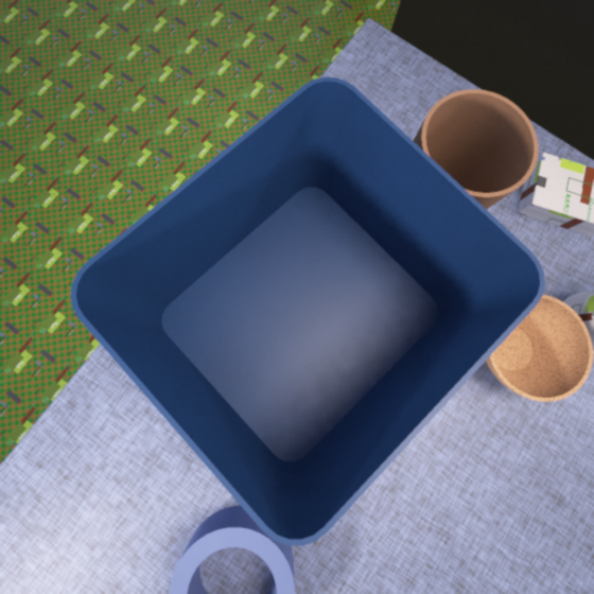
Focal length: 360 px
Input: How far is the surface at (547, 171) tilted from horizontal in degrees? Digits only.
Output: 0
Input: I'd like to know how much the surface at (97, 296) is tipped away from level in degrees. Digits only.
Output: 90
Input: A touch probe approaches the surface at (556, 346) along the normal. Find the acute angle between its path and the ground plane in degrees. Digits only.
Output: 33
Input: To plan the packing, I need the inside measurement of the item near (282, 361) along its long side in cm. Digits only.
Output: 24.0
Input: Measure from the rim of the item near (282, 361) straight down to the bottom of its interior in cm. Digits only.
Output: 16.2
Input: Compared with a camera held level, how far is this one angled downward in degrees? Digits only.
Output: 80
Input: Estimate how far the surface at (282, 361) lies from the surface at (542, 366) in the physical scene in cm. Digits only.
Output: 27.6
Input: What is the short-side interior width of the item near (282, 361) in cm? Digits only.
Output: 21.5
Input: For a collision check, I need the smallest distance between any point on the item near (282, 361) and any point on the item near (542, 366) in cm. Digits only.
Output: 3.1
